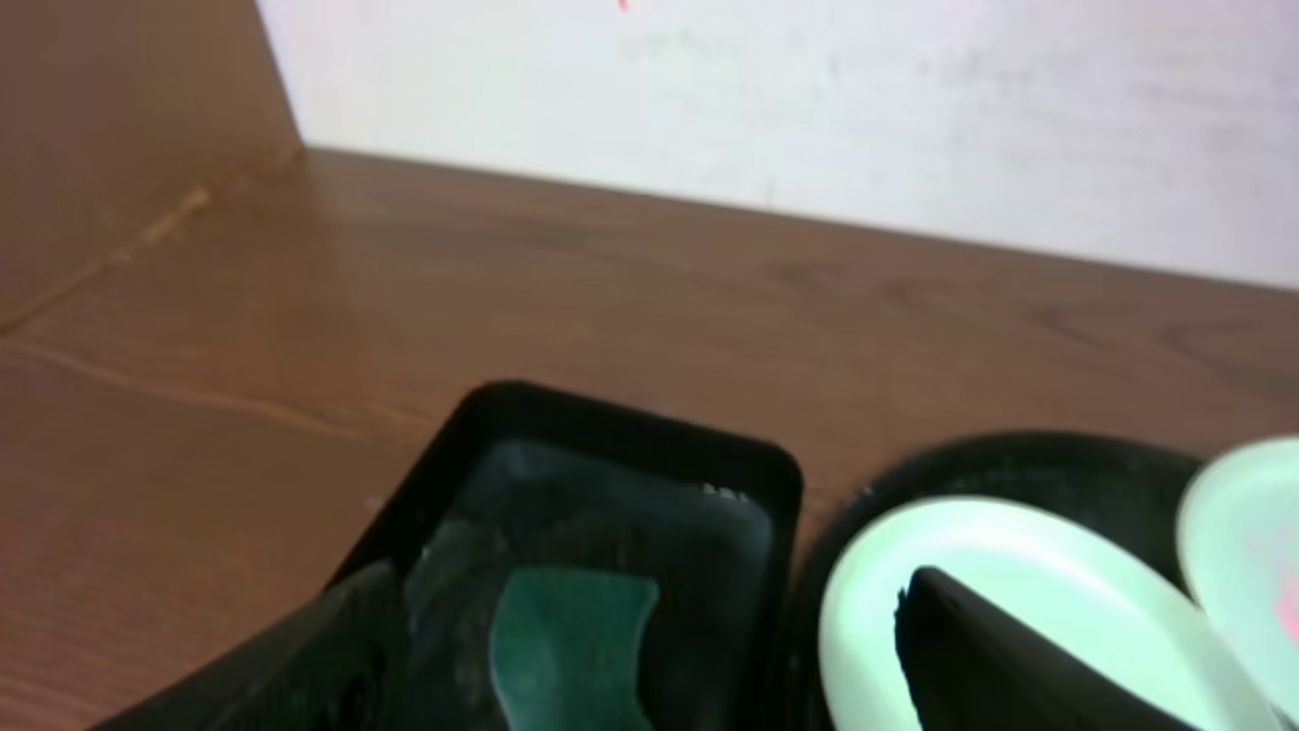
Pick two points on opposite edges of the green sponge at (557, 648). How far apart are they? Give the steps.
Real size ≈ 6.1 cm
Opposite edges: (490, 648), (638, 648)
Size in pixels = 638 - 490 = 148 px
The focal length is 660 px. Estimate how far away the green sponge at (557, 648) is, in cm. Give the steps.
Depth = focal length × real size / size in pixels = 660 × 6.1 / 148 = 27.2 cm
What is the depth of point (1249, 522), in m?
0.34
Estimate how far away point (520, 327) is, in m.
0.47
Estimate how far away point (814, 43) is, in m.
0.51
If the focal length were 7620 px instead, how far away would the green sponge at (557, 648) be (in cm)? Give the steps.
Depth = focal length × real size / size in pixels = 7620 × 6.1 / 148 = 314.1 cm
